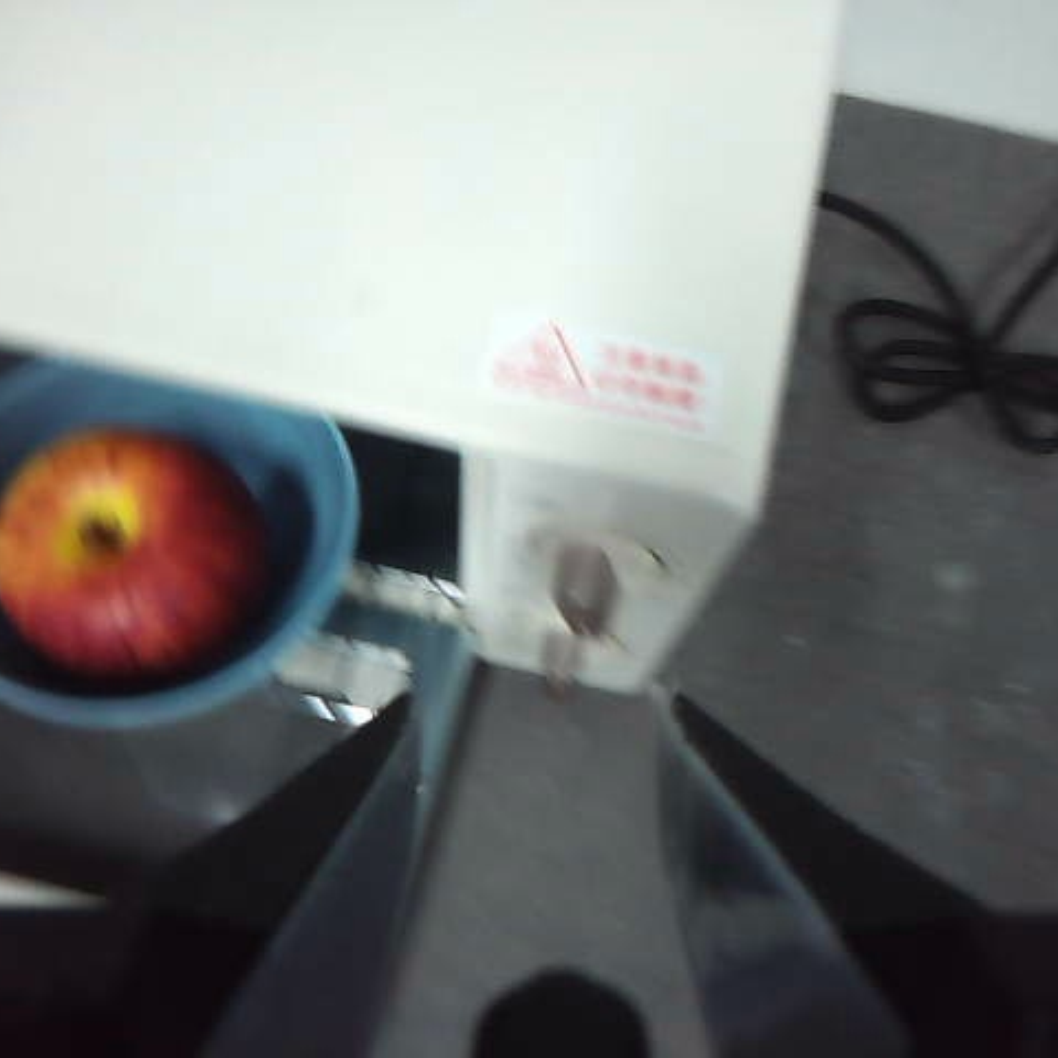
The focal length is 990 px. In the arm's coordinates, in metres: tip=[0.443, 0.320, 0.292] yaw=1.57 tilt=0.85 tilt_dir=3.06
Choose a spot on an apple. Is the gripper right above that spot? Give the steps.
Apple: at (126, 549)
Spot straight below the gripper: (471, 922)
Error right in the image ≈ -0.101 m
Error up in the image ≈ 0.079 m
Image right, in the arm's axes = (cos(yaw), sin(yaw)) = (cos(1.57), sin(1.57)) = (0.001, 1.000)
Image up, in the arm's axes = (-sin(yaw), cos(yaw)) = (-1.000, 0.001)
Move = error right × image right + error up × image up = -0.101 × (0.001, 1.000) + 0.079 × (-1.000, 0.001) = (-0.079, -0.101) m
New position = tip + move = (0.443, 0.320) + (-0.079, -0.101) = (0.364, 0.219) m
Length of the move = √((-0.079)² + (-0.101)²) = 0.128 m
Lined up (within 0.02 m)? 0.128 ≥ 0.02, so no
